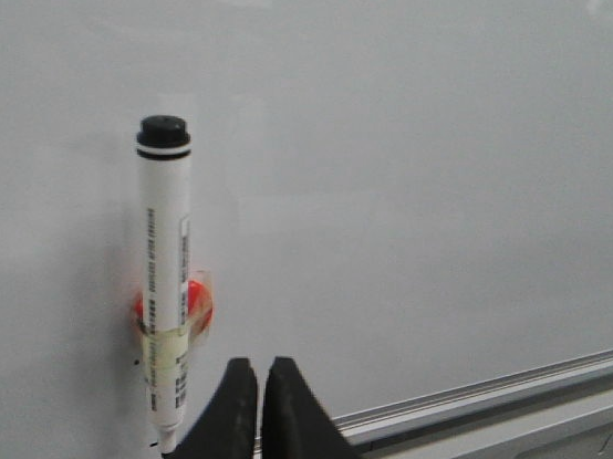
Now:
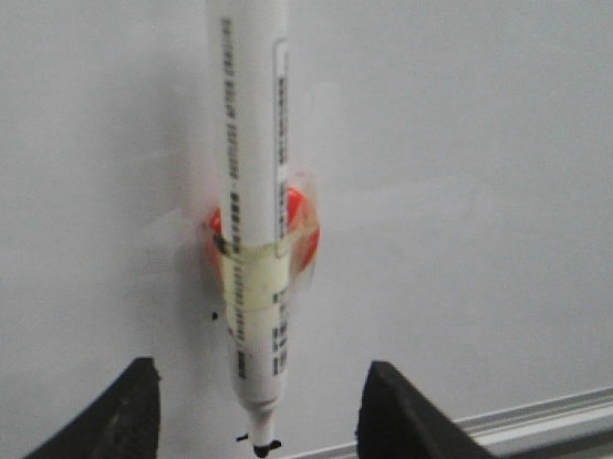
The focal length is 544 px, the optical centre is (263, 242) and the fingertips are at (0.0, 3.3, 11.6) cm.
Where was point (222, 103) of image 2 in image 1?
[146, 250]
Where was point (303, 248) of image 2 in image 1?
[200, 321]
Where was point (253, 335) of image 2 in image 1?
[162, 384]
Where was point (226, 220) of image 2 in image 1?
[146, 313]
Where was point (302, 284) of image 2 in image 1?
[199, 342]
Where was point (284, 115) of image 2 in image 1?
[186, 254]
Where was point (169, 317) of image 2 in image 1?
[103, 368]
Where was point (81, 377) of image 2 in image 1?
[37, 413]
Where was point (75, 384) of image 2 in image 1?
[33, 418]
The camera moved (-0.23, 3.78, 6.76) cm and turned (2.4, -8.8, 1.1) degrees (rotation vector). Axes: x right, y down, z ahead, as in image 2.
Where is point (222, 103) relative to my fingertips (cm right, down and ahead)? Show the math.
In image 1: (146, 250)
Lens distortion: small
With the camera's turn undone = (146, 250) rotated by (-2.4, 8.8, -1.1) degrees = (232, 274)
Parallax in y = 274 − 103 = 171 px
Pixels from centre = 274 − 242 = 32 px
Depth = (focal length × move down − pixels from centre × move ahead) / parallax = (544 × 3.78 − 32 × 6.76) / 171 = (2056.32 − 216.32) / 171 = 1840 / 171 = 10.8 cm
Right of the camera = (x − centre x) × depth / focal length = (222 − 263) × 10.8 / 544 = -0.8 cm
Down from the camera = (y − centre y) × depth / focal length = (103 − 242) × 10.8 / 544 = -2.8 cm
Offset = (right, down, depth) − fingertips = (-0.8, -2.8, 10.8) − (0.0, 3.3, 11.6) = (-0.8, -6.1, -0.8) cm
Between the fingers? no
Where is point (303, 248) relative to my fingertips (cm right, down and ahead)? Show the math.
In image 1: (200, 321)
Lens distortion: small
With the camera's turn undone = (200, 321) rotated by (-2.4, 8.8, -1.1) degrees = (285, 344)
Parallax in y = 344 − 248 = 96 px
Pixels from centre = 344 − 242 = 102 px
Depth = (focal length × move down − pixels from centre × move ahead) / parallax = (544 × 3.78 − 102 × 6.76) / 96 = (2056.32 − 689.52) / 96 = 1366.8 / 96 = 14.2 cm
Right of the camera = (x − centre x) × depth / focal length = (303 − 263) × 14.2 / 544 = 1.0 cm
Down from the camera = (y − centre y) × depth / focal length = (248 − 242) × 14.2 / 544 = 0.2 cm
Offset = (right, down, depth) − fingertips = (1.0, 0.2, 14.2) − (0.0, 3.3, 11.6) = (1.0, -3.1, 2.6) cm
Between the fingers? no
